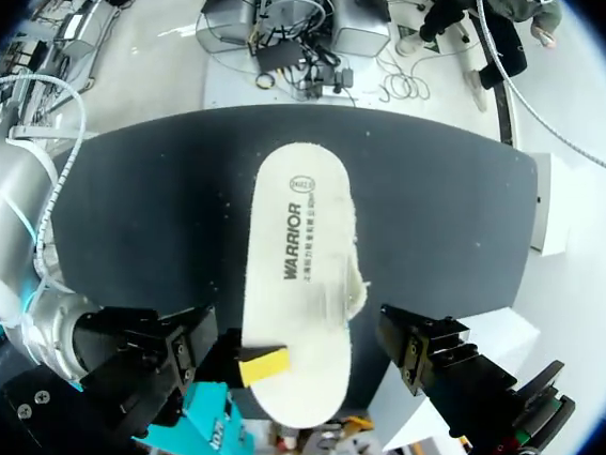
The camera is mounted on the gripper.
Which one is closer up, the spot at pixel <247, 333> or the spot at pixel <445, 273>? the spot at pixel <247, 333>
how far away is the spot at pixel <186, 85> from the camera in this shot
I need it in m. 0.844 m
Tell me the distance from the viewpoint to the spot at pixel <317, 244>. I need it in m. 0.152 m
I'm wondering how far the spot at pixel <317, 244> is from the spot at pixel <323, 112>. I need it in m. 0.213 m
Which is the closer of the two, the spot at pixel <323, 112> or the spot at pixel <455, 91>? the spot at pixel <323, 112>
